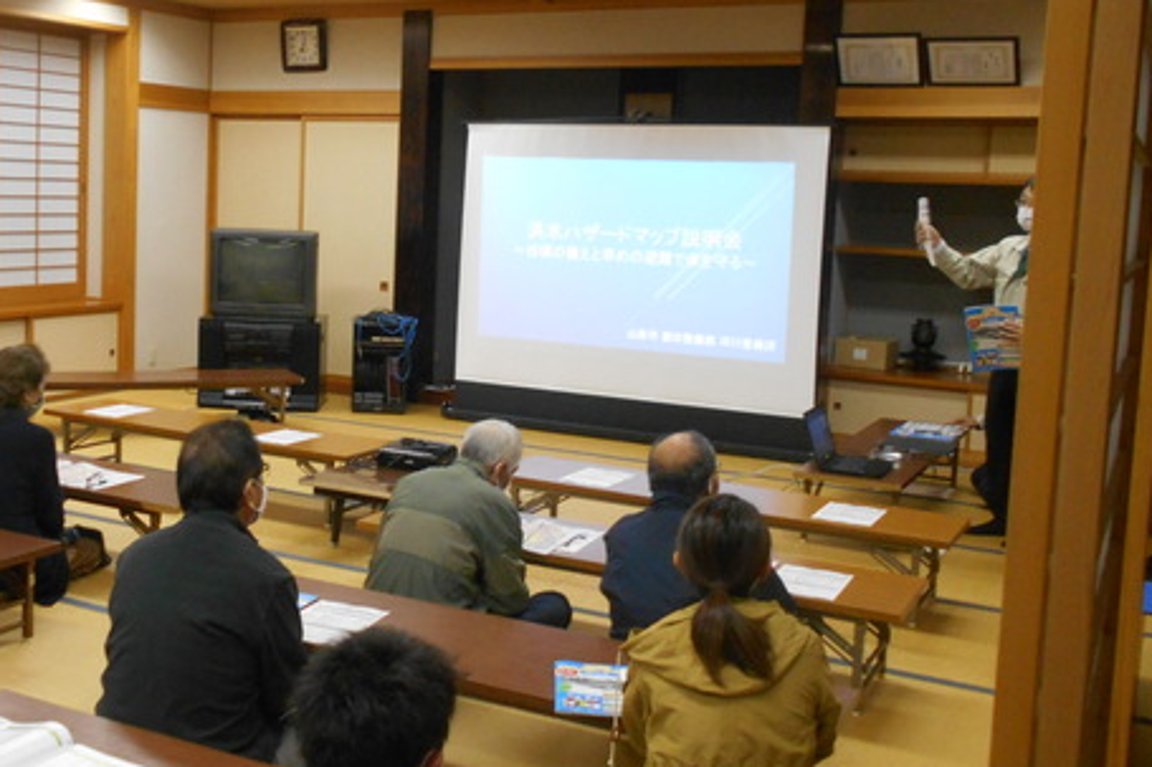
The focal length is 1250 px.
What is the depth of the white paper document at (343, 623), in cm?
319.9
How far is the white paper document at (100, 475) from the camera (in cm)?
509.4
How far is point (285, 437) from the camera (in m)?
5.857
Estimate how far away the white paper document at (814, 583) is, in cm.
386.4
